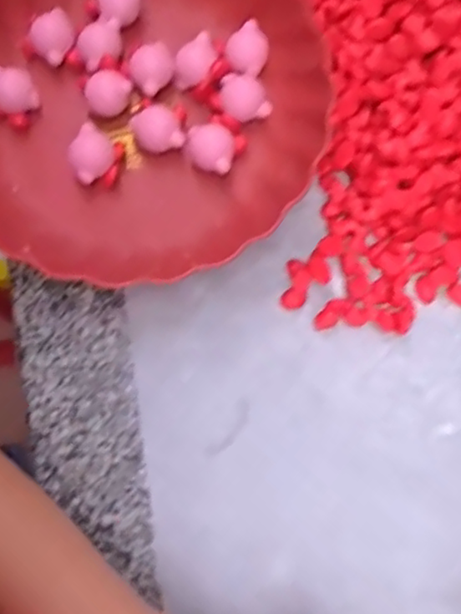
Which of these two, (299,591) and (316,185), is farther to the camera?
(316,185)

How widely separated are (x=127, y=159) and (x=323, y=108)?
0.130 m

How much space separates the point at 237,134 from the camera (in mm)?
395

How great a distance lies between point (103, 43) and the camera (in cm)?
38.5

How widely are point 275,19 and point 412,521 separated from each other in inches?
12.61

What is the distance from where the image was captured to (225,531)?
36.8cm

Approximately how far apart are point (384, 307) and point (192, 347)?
0.122 m

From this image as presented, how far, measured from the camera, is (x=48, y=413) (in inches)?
14.43

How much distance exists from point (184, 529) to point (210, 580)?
30 millimetres

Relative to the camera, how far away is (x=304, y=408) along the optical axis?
1.254 ft

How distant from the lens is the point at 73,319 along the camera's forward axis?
0.379 meters

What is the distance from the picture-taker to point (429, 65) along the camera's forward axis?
0.375m

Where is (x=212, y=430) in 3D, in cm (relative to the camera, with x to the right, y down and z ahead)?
(-1.2, 7.1, 37.4)

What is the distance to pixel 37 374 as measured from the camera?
37.1 centimetres

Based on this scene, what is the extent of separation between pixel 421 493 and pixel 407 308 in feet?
0.350

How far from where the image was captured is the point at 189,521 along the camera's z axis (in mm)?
366

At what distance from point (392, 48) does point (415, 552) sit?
0.298 metres

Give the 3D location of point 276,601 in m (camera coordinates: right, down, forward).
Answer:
(0.024, 0.159, 0.362)

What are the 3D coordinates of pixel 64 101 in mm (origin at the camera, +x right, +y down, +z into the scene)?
(-115, -142, 405)

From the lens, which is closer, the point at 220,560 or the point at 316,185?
the point at 220,560
